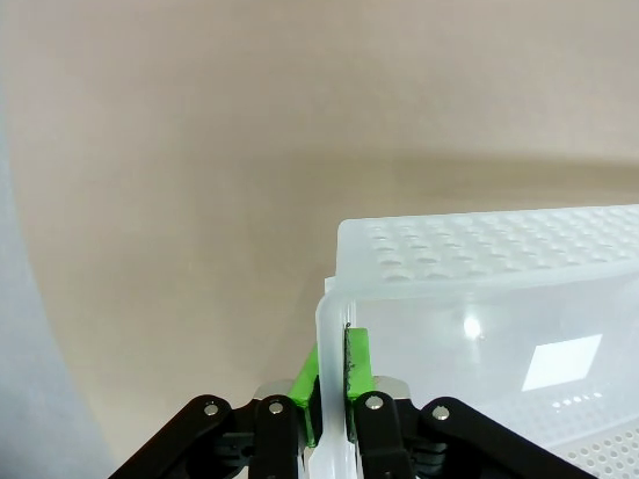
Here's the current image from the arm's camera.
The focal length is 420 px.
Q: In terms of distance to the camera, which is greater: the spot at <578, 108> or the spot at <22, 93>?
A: The spot at <22, 93>
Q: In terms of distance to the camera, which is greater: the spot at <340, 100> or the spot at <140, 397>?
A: The spot at <140, 397>
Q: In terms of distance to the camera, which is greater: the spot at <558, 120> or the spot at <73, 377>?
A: The spot at <73, 377>
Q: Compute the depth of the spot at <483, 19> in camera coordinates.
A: 6.3 inches
